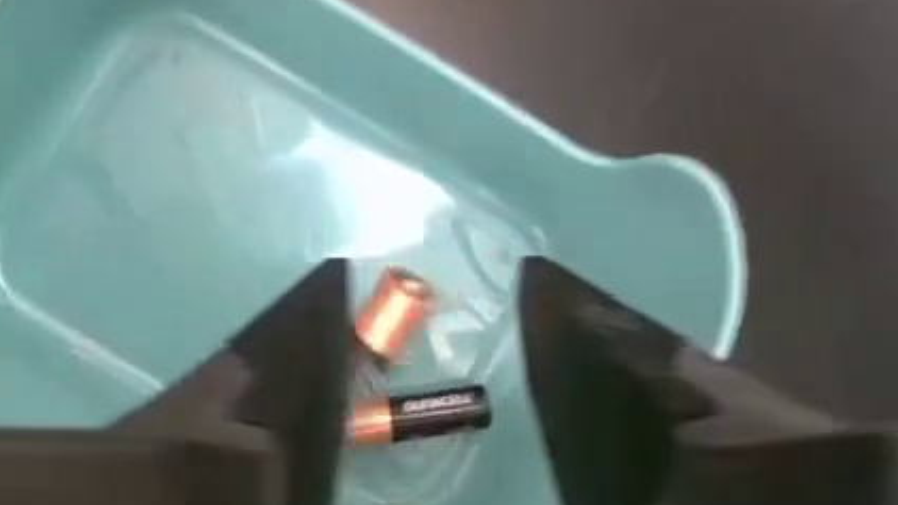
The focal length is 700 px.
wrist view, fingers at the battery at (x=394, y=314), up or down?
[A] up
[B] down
[B] down
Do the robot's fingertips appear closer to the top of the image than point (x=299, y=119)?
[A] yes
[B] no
[B] no
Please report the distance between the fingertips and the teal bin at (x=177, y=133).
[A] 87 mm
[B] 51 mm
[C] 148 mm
[C] 148 mm
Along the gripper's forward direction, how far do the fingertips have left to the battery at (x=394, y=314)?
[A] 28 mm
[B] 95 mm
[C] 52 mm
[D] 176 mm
[B] 95 mm
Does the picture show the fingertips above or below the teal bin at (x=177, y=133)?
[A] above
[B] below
[B] below
